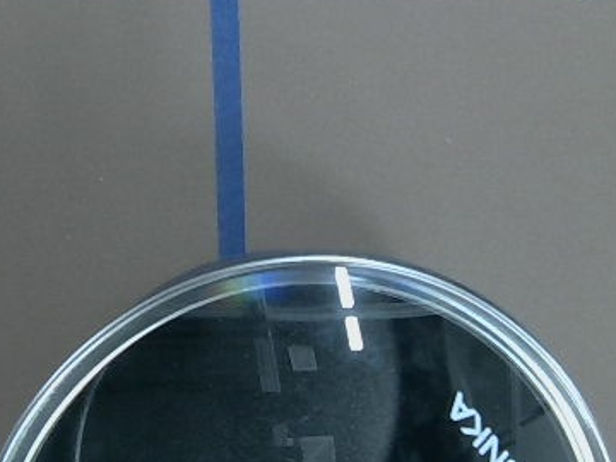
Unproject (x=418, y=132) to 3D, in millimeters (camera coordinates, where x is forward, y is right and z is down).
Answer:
(295, 40, -36)

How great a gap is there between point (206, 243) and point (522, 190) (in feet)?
0.39

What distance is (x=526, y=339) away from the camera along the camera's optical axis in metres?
0.21

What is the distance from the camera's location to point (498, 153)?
300 mm

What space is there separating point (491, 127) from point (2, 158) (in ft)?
0.58

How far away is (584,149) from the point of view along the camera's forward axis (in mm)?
305

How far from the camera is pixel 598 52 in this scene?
30.3 cm

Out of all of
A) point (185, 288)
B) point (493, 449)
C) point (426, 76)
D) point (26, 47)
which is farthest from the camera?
point (426, 76)

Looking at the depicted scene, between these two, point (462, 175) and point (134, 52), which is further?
point (462, 175)

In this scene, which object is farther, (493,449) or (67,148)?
(67,148)

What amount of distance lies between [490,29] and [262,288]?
0.483 ft

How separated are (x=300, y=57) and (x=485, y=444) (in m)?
0.15

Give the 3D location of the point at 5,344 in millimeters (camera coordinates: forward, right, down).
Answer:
(277, -107, 40)

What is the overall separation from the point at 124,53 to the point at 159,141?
0.03 m

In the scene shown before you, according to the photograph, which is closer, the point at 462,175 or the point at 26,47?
the point at 26,47

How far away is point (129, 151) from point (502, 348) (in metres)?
0.14

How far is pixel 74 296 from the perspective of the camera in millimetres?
280

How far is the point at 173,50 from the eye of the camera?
280 millimetres

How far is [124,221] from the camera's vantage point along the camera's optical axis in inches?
11.06

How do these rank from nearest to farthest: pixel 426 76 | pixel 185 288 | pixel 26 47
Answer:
pixel 185 288 < pixel 26 47 < pixel 426 76

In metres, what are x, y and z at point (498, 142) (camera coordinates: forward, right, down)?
(0.300, 0.071, -0.033)

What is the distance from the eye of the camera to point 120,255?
281mm

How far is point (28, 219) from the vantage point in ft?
0.91
